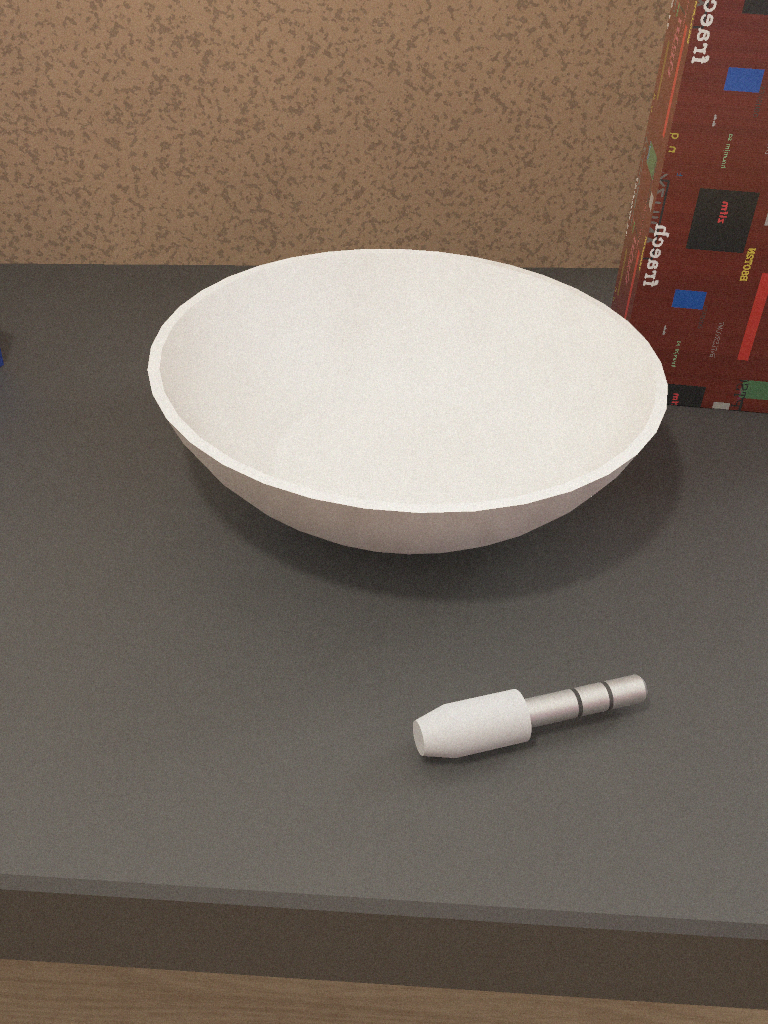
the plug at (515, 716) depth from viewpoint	21.5 centimeters
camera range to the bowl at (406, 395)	32.6 centimeters
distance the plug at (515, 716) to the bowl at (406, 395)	13.8 centimeters
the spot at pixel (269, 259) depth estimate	40.6 centimeters
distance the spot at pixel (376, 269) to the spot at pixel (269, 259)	9.2 centimeters
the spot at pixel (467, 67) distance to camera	36.7 centimeters
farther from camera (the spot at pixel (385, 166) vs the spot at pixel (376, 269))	the spot at pixel (385, 166)
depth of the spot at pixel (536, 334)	31.7 centimeters
